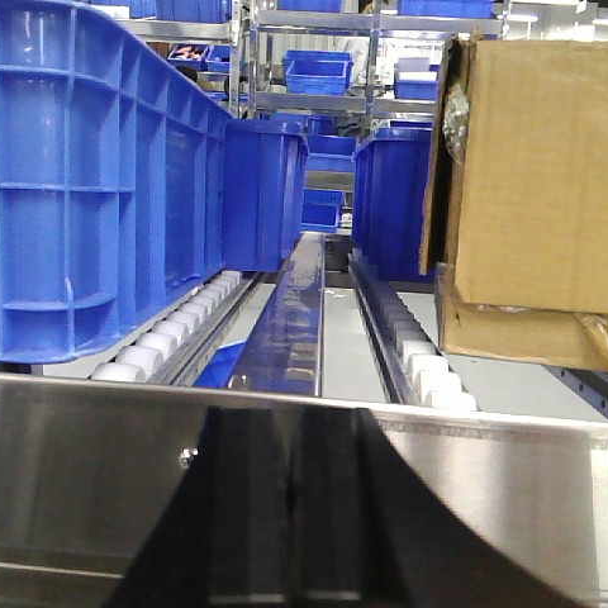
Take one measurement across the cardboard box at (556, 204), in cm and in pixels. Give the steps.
Real size ≈ 18.8 cm
Endpoints: (556, 42), (556, 364)
Apparent size = 364 - 42 = 322 px
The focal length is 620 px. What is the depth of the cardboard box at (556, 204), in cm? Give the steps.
Distance = focal length * real size / apparent size = 620 * 18.8 / 322 = 36.2 cm
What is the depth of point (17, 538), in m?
0.217
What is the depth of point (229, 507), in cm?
8.3
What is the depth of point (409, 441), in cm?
21.1
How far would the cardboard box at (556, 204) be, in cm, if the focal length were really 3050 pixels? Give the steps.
Distance = focal length * real size / apparent size = 3050 * 18.8 / 322 = 178.1 cm
